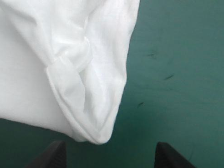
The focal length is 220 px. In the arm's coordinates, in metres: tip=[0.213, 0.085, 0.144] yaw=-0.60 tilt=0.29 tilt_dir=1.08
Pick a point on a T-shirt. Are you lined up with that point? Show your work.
T-shirt: pixel (97, 134)
Going straight down, the gripper lands at: (111, 135)
Gap right in the picture ~ -0.011 m
Gap up in the picture ~ 0.003 m
Picture right, in the arm's axes = (cos(yaw), sin(yaw)) = (cos(-0.60), sin(-0.60)) = (0.825, -0.565)
Picture up, in the arm's axes = (-sin(yaw), cos(yaw)) = (0.565, 0.825)
Move = gap right * picture right + gap up * picture up = -0.011 * (0.825, -0.565) + 0.003 * (0.565, 0.825) = (-0.007, 0.009) m
Target = tip + move = (0.213, 0.085) + (-0.007, 0.009) = (0.206, 0.094) m
Length of the move = sqrt((-0.007)**2 + 0.009**2) = 0.011 m
Lined up (within 0.02 m)? 0.011 < 0.02, so yes
